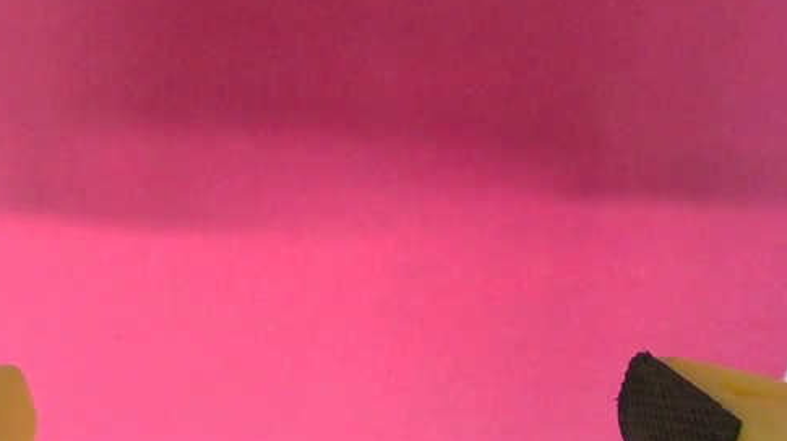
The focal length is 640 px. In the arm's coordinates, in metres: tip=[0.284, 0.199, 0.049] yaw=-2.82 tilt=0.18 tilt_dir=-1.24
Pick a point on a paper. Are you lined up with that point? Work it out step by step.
Paper: pixel (336, 198)
Spot straight below the gripper: (329, 277)
Gap right in the picture ≈ 0.002 m
Gap up in the picture ≈ 0.017 m
Picture right, in the arm's axes = (cos(yaw), sin(yaw)) = (cos(-2.82), sin(-2.82)) = (-0.949, -0.316)
Picture up, in the arm's axes = (-sin(yaw), cos(yaw)) = (0.316, -0.949)
Move = gap right × picture right + gap up × picture up = 0.002 × (-0.949, -0.316) + 0.017 × (0.316, -0.949) = (0.003, -0.017) m
Goal = tip + move = (0.284, 0.199) + (0.003, -0.017) = (0.287, 0.182) m
Length of the move = √(0.003² + (-0.017)²) = 0.017 m
Lined up (within 0.02 m)? 0.017 < 0.02, so yes
